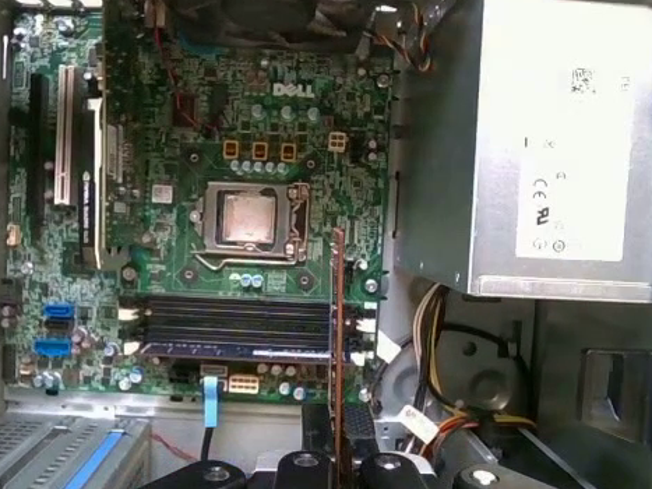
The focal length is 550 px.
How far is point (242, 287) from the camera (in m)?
0.360
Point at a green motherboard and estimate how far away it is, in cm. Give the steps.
Position in the image: (231, 154)
Opposite edges: (10, 185), (384, 206)
Apparent span = sqrt((384 - 10)^2 + (206 - 185)^2) = 375 px
Real span ≈ 24.2 cm
Depth = focal length * real span / apparent span = 550 * 24.2 / 375 = 35.5 cm
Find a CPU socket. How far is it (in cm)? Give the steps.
Position in the image: (250, 224)
Opposite edges: (196, 225), (307, 225)
Apparent span = 307 - 196 = 111 px
Real span ≈ 7.2 cm
Depth = focal length * real span / apparent span = 550 * 7.2 / 111 = 35.7 cm
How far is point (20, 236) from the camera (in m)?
0.355
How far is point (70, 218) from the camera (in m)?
0.357
